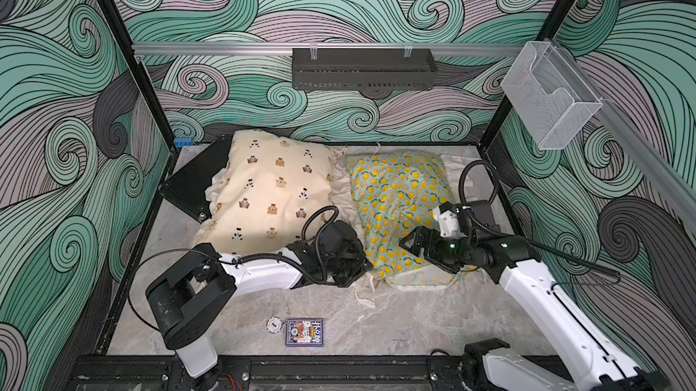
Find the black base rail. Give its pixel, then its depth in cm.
(235, 369), 75.7 cm
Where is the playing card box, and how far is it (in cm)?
(299, 332), 79.9 cm
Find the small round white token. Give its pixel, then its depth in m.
(273, 324), 0.825 m
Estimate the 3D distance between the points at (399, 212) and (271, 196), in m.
0.372
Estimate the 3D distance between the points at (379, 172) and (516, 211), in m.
0.497
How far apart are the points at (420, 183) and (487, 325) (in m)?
0.402
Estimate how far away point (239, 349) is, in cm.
79.3
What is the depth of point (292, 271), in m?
0.597
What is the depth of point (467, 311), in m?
0.850
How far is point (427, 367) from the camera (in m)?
0.755
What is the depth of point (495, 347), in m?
0.664
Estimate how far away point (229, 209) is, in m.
0.882
